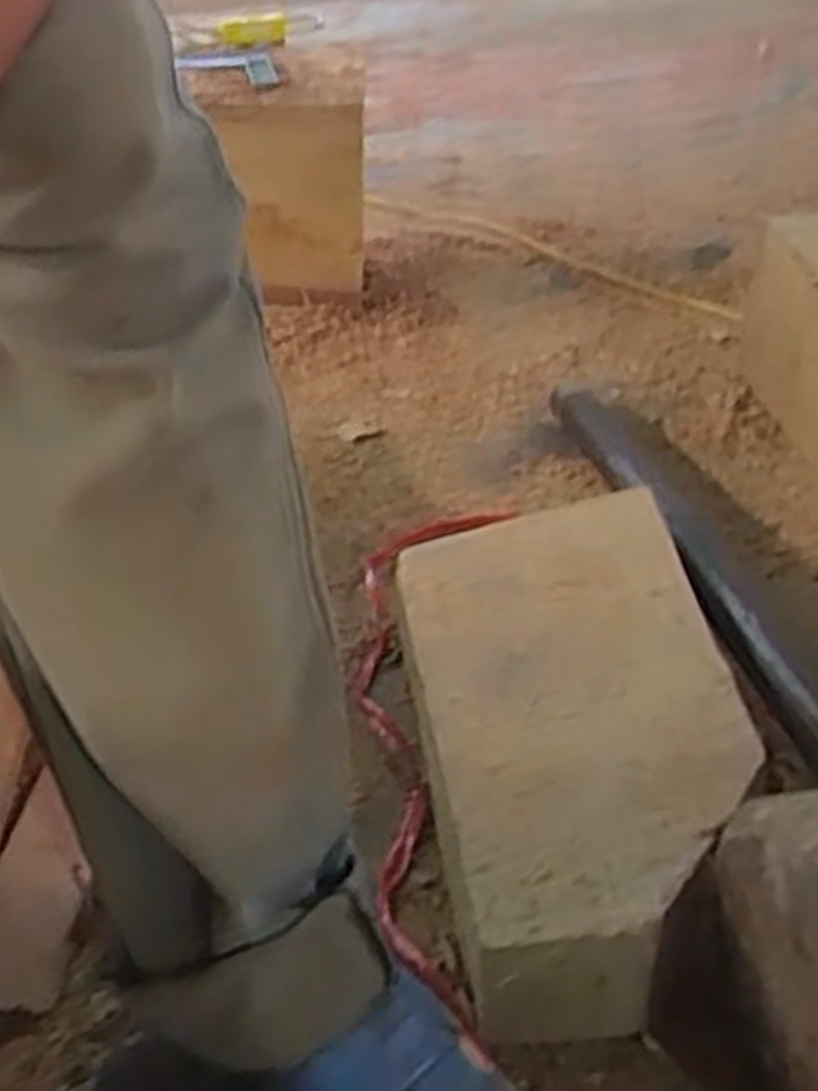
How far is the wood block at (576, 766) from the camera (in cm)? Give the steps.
Edges: (544, 511), (638, 1032)
Physical size: about 32.2 cm
Size in pixels = sqrt((638 - 544)^2 + (1032 - 511)^2) = 529 px
Focal length: about 1160 px
Distance from the camera = focal length * physical size / size in pixels = 1160 * 32.2 / 529 = 70.6 cm
